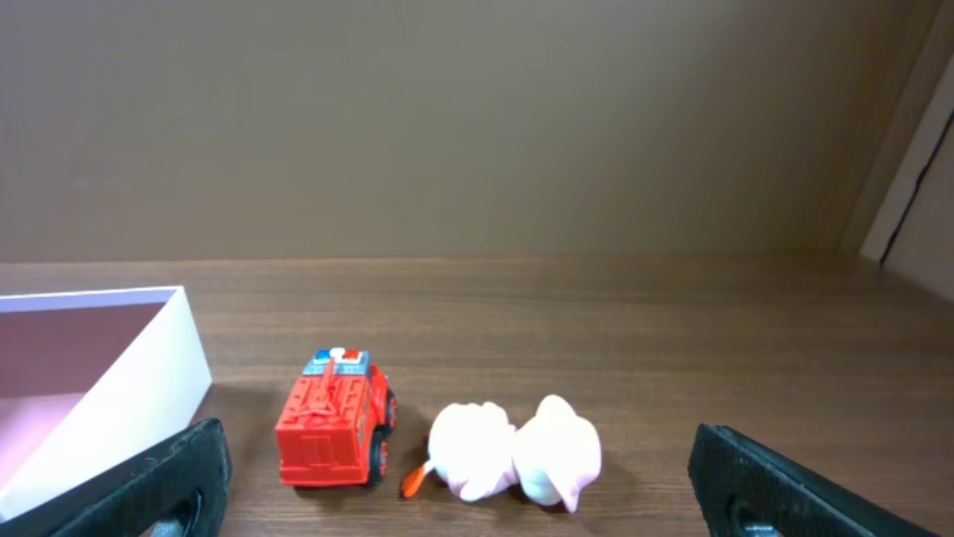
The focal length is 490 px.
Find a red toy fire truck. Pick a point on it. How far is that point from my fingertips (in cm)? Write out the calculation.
Where the fingertips would meet: at (471, 444), depth: about 9.5 cm
Red toy fire truck: at (334, 421), depth: about 27.1 cm
Ahead = object depth - fingertip depth = 27.1 - 9.5 = 17.6 cm
Right of the fingertips: about -7.7 cm
Down from the fingertips: about 5.2 cm
Straight-line distance = sqrt(ahead^2 + right^2 + down^2) = sqrt(17.6^2 + (-7.7)^2 + 5.2^2) = 19.9 cm
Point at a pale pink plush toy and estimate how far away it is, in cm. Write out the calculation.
Location: (517, 451)
Edge pixels: (428, 441), (600, 456)
Apparent size = sqrt((600 - 428)^2 + (456 - 441)^2) = 173 px
Real size: about 10.7 cm
Distance from the camera = focal length * real size / apparent size = 490 * 10.7 / 173 = 30.3 cm
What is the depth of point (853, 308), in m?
0.520
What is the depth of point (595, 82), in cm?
56.3
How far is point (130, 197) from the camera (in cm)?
59.8
